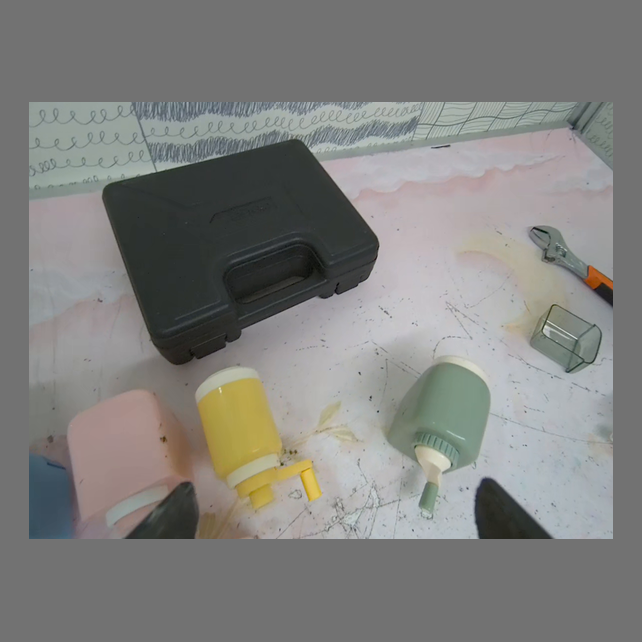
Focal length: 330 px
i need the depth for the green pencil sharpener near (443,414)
23.9 cm.
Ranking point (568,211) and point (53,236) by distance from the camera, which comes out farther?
Point (568,211).
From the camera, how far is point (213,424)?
22.9 cm.
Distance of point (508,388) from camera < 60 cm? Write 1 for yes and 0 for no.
1
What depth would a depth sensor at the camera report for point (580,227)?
47.8 cm.
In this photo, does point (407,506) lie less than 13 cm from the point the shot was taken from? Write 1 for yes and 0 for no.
0
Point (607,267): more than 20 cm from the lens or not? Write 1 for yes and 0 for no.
1
